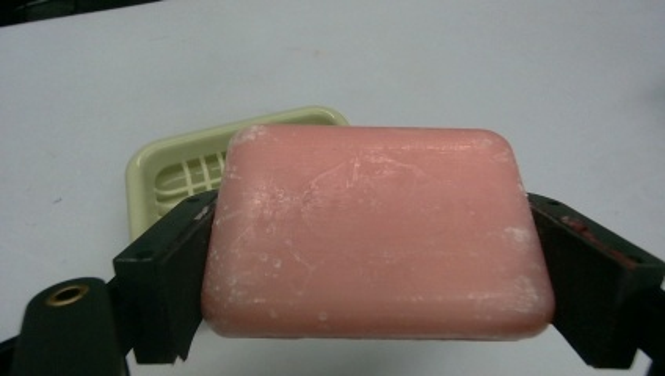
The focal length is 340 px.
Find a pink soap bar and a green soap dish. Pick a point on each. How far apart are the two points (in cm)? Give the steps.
Pink soap bar: at (375, 245), depth ~ 7.2 cm
Green soap dish: at (176, 165), depth ~ 18.8 cm
Offset across the image ~ 9.8 cm
Depth offset = 18.8 - 7.2 = 11.6 cm
Total distance = sqrt(offset across the image**2 + depth offset**2) = sqrt(9.8**2 + 11.6**2) = 15.2 cm
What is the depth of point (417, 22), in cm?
31.9
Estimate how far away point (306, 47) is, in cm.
28.5
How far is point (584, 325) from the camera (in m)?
0.068
